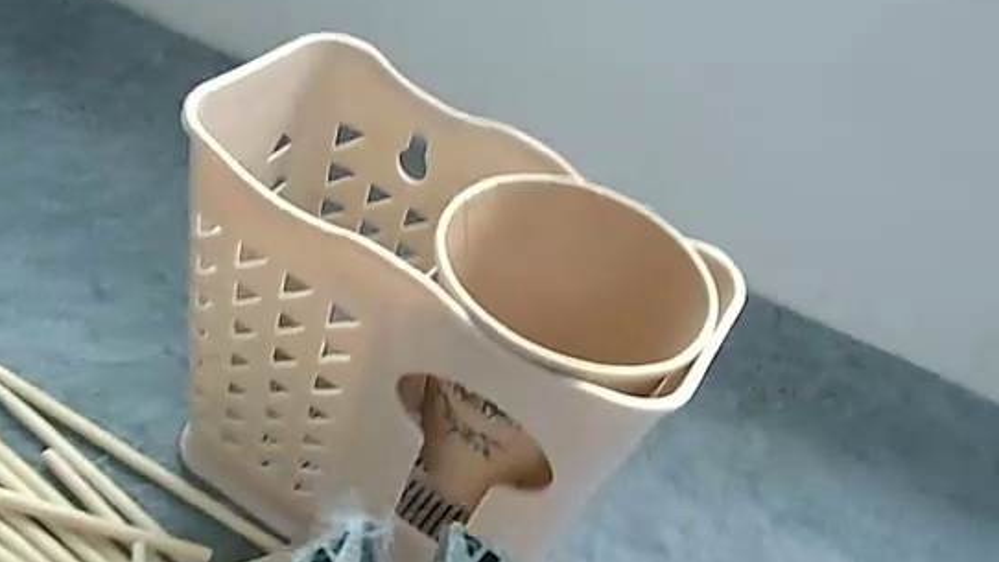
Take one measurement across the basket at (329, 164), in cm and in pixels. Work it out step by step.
Actual size ~ 13.5 cm
Edges: (190, 213), (614, 467)
Size in pixels = sqrt((614 - 190)**2 + (467 - 213)**2) = 494 px
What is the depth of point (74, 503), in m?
0.307
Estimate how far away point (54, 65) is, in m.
0.461
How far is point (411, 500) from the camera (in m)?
0.271
